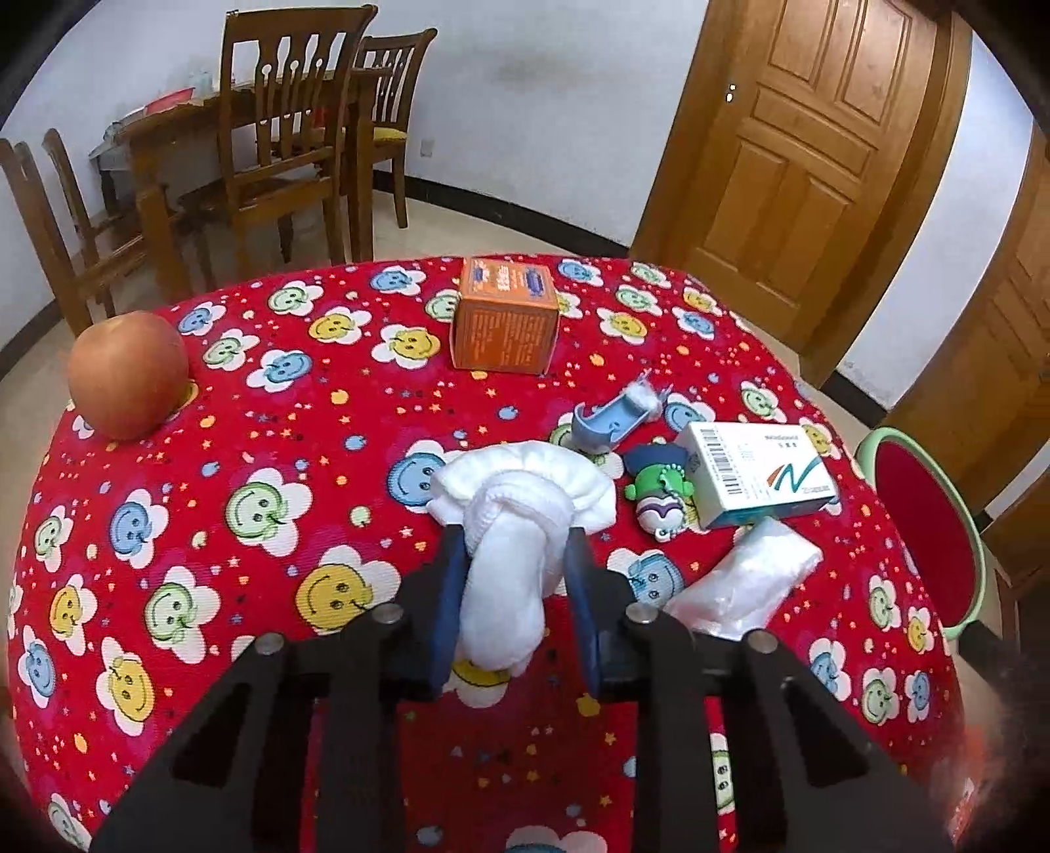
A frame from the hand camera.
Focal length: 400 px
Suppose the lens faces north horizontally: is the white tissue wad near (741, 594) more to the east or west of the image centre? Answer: east
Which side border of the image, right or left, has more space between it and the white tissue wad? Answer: left
